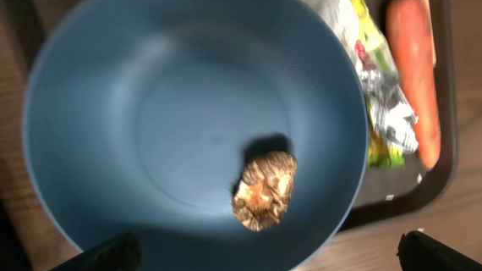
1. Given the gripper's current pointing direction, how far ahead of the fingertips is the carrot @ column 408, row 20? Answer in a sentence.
Counting only the direction the gripper points, the carrot @ column 408, row 20 is ahead of the jaw tips by 0.138 meters.
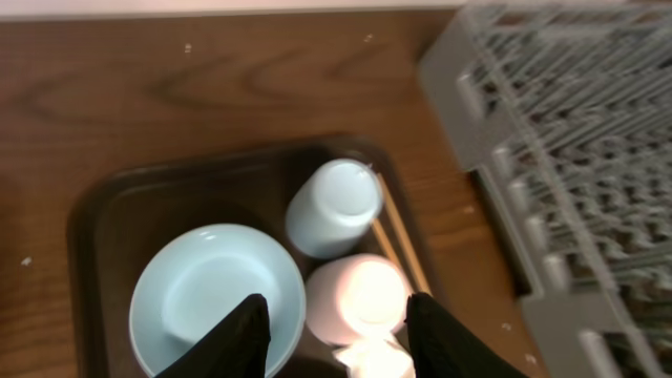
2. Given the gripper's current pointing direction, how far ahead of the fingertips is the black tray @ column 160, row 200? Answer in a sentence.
Counting only the direction the gripper points, the black tray @ column 160, row 200 is ahead of the jaw tips by 0.202 meters.
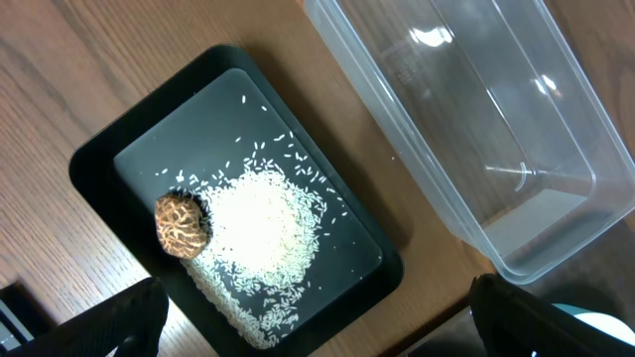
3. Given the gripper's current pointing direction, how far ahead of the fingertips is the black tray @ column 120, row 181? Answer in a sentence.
Counting only the direction the gripper points, the black tray @ column 120, row 181 is ahead of the jaw tips by 0.209 meters.
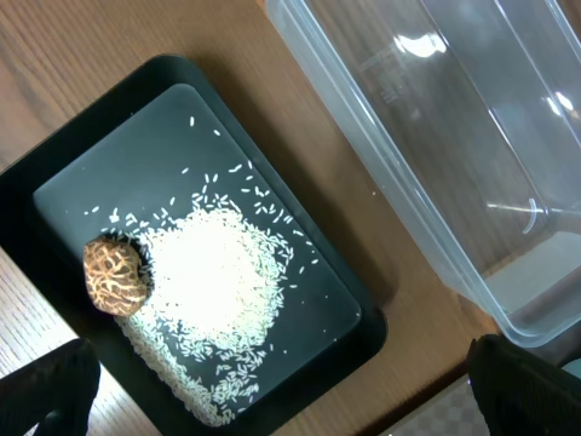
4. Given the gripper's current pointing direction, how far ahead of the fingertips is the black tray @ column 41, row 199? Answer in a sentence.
Counting only the direction the gripper points, the black tray @ column 41, row 199 is ahead of the jaw tips by 0.216 meters.
